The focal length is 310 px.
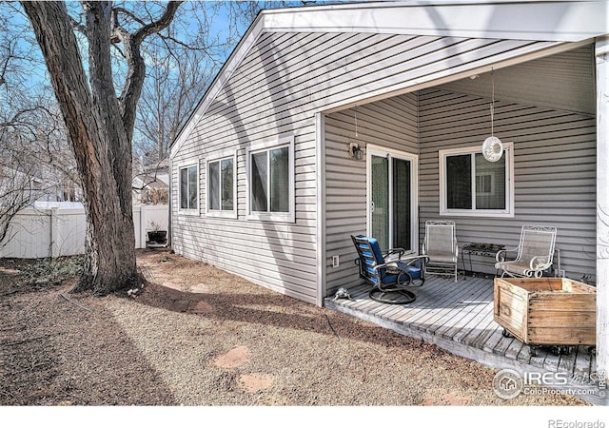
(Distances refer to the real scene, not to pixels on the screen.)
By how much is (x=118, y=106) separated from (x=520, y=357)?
6.72m

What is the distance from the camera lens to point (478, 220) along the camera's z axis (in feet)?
19.1

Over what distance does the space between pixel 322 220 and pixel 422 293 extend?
6.08 ft

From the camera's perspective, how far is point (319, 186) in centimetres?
443

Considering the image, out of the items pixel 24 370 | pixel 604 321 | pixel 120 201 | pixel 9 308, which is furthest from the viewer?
pixel 120 201

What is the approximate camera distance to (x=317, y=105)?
4426mm

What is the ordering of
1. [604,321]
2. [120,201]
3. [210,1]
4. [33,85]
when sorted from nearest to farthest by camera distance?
[604,321], [120,201], [210,1], [33,85]

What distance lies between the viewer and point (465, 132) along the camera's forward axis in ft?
19.4

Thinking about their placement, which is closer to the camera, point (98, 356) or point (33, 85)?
point (98, 356)

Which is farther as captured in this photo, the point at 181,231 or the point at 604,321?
the point at 181,231

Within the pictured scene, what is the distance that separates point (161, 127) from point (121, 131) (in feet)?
45.4

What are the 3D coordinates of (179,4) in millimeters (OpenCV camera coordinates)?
(-2748, -4608, 6773)

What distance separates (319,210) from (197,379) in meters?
2.58

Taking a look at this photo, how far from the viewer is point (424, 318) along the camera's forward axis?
11.8 feet

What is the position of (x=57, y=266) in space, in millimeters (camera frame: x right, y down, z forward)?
(-5486, 1173, 6852)

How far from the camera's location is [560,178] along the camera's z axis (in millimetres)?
4922

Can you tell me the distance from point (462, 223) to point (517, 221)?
0.89m

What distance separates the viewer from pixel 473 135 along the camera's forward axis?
581cm

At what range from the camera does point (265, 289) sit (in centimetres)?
551

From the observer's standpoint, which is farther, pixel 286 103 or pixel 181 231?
pixel 181 231

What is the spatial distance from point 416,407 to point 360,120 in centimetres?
408

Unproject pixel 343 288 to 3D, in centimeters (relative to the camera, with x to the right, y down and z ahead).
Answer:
(56, 109, 450)

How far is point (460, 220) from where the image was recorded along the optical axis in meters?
6.04
